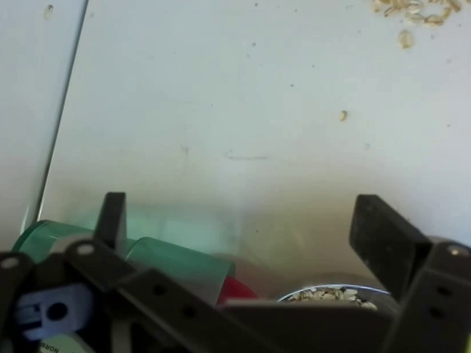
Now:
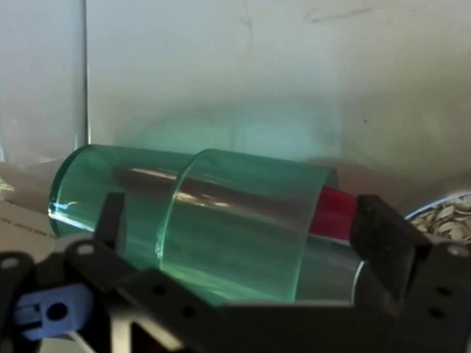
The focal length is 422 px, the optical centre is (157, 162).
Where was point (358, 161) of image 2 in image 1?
[250, 260]
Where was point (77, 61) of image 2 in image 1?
[44, 149]
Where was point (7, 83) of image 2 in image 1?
out of view
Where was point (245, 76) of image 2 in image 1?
[177, 186]
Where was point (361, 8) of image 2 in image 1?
[260, 155]
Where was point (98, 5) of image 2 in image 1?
[73, 112]
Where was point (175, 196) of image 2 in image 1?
hidden
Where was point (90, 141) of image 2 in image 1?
[40, 216]
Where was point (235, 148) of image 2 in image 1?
[162, 238]
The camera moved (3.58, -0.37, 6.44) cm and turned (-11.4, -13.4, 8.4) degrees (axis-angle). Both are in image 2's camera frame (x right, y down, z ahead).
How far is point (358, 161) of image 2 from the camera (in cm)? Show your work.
In image 1: (250, 260)
Lens distortion: small
With the camera's turn undone = (250, 260) rotated by (11.4, 13.4, -8.4) degrees = (366, 156)
Shift in x = 366 - 358 = 8 px, too small to triangulate
Depth: about 21.9 cm
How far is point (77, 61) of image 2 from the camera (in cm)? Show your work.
In image 1: (44, 149)
Lens distortion: small
With the camera's turn undone = (44, 149) rotated by (11.4, 13.4, -8.4) degrees = (137, 75)
Shift in x = 137 - 77 = 60 px
Pixels from centre = 137 - 157 = -20 px
Depth = (focal length * move right - pixels from centre * move ahead) / shift = (422 * 3.58 - (-20) * 6.44) / 60 = (1510.76 - (-128.8)) / 60 = 1639.56 / 60 = 27.3 cm
